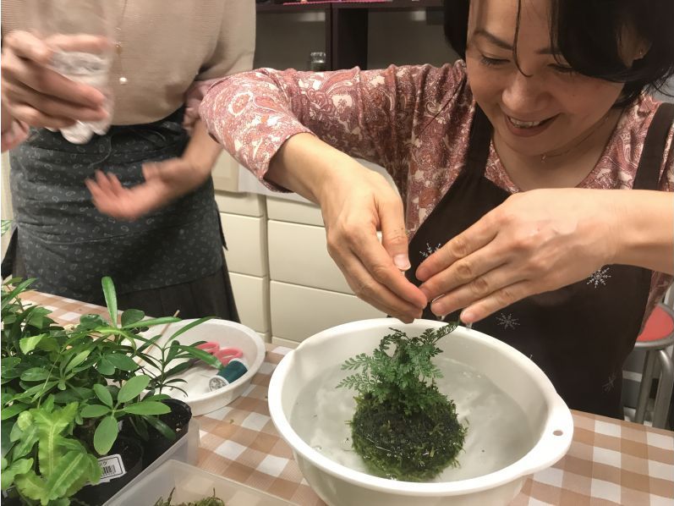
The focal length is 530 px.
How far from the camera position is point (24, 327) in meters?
0.61

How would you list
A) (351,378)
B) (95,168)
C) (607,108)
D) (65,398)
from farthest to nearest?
(95,168)
(607,108)
(351,378)
(65,398)

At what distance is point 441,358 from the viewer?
0.68m

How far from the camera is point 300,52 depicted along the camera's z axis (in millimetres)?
2029

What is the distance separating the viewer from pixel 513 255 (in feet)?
1.75

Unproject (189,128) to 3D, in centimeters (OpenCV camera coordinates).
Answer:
(-30, -26, 110)

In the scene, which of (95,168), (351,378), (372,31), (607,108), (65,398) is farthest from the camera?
(372,31)

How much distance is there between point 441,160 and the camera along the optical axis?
0.93 meters

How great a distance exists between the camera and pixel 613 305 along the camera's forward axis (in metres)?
0.83

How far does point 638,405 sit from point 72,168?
4.63 feet

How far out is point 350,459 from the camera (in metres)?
0.58

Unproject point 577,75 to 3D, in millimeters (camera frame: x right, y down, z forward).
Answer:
(294, -217, 654)

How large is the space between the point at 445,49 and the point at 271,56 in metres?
0.69

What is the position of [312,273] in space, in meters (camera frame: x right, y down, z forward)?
(-0.09, 0.08, 1.95)

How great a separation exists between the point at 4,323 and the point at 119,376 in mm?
152

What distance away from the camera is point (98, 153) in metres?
1.03

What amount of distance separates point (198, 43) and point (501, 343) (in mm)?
773

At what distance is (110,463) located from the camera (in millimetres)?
530

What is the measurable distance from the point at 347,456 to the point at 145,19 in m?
0.80

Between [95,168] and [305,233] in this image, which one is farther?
[305,233]

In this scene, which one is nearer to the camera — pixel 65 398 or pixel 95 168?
pixel 65 398

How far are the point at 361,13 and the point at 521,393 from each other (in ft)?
4.91

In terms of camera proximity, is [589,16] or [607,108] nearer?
[589,16]
